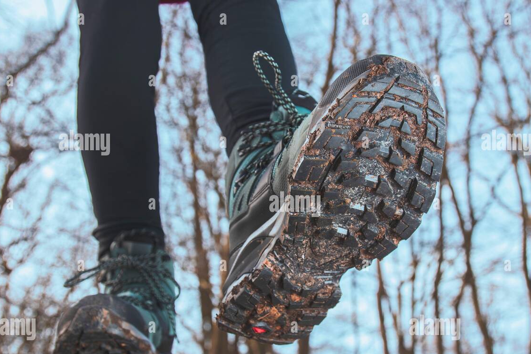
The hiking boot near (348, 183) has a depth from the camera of 746 mm.
